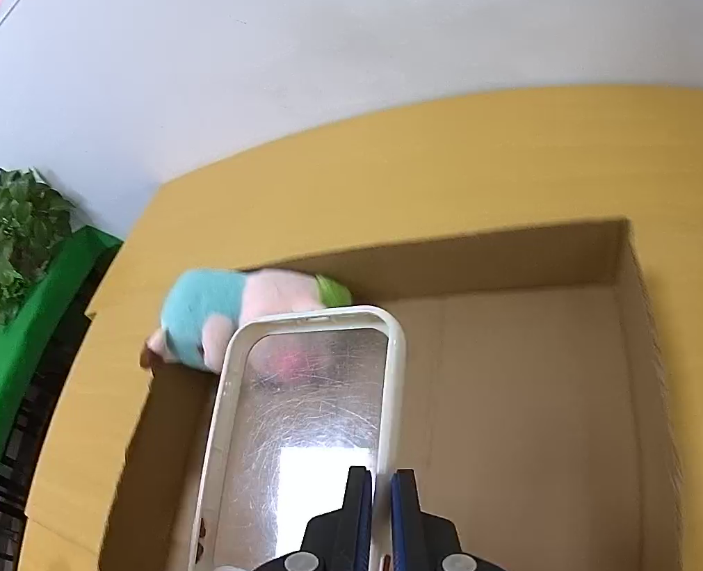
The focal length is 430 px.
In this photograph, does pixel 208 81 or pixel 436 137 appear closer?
pixel 436 137

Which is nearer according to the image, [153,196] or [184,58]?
[184,58]

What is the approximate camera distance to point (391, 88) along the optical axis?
72.6 centimetres

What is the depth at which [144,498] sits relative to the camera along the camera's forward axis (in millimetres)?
341

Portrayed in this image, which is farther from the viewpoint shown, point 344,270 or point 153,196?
point 153,196

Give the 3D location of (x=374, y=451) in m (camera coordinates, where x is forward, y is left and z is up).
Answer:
(0.131, -0.007, -0.054)

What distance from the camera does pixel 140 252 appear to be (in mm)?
781

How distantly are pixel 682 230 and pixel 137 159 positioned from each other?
1.059m

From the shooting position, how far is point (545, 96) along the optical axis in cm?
62.2

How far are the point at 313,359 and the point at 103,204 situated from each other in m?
1.150

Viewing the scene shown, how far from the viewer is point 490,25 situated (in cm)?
59.0

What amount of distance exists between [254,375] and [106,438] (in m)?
0.468

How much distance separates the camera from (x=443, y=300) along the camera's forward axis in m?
0.409

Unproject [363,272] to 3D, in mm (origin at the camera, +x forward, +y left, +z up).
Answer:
(402, -11, 12)

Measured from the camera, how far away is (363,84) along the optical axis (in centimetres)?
72.7

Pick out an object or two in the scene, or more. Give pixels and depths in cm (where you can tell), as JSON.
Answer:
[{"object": "open cardboard box", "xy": [517, 406], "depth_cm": 31.2}, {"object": "teal outfit", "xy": [232, 302], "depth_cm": 37.0}, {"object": "white-rimmed clear phone case", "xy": [309, 406]}]

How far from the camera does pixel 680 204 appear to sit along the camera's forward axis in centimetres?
38.7

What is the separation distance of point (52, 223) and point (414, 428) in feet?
3.679
